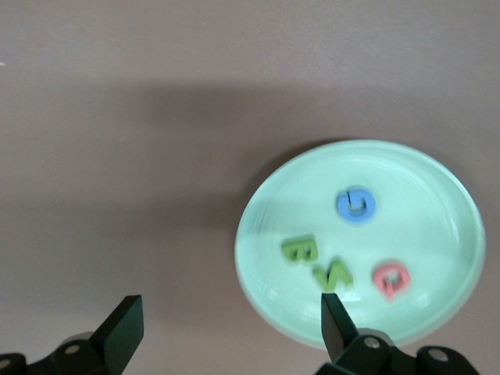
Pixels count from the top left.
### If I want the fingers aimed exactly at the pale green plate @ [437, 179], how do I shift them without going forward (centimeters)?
Adjust 15.6 centimetres to the right and 5.9 centimetres up.

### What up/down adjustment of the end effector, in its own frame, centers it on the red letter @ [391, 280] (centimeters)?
In the gripper's own frame, the vertical correction needed to align with the red letter @ [391, 280] is 3.7 centimetres down.

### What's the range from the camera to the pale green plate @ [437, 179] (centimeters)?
That's 23.3 centimetres.

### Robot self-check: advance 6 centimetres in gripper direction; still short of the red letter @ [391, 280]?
yes

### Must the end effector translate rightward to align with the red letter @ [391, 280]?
yes

